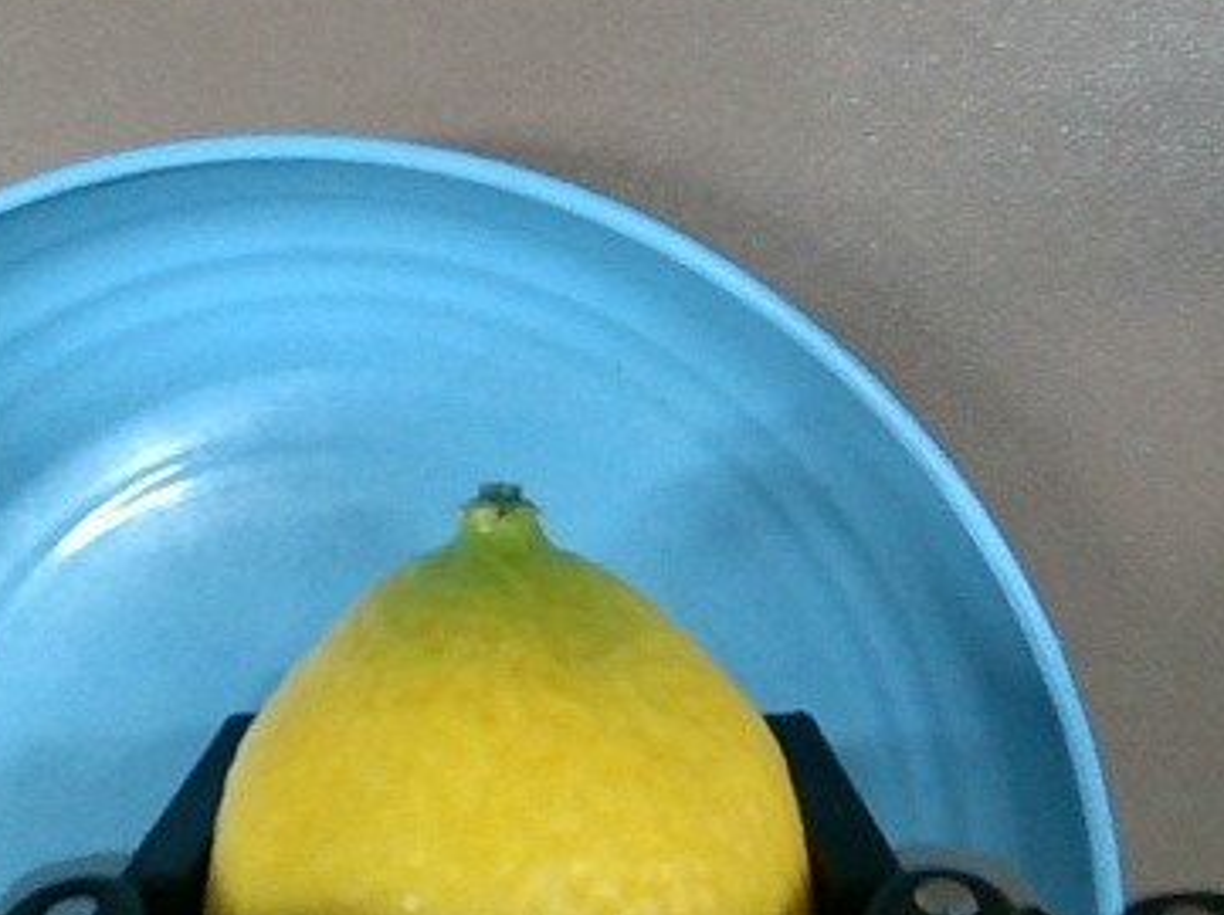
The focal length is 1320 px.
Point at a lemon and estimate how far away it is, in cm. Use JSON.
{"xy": [510, 845], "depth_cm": 10.5}
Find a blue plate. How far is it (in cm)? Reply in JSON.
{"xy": [18, 513], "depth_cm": 17.8}
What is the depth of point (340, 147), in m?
0.153
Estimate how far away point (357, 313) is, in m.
0.171
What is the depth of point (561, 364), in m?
0.170
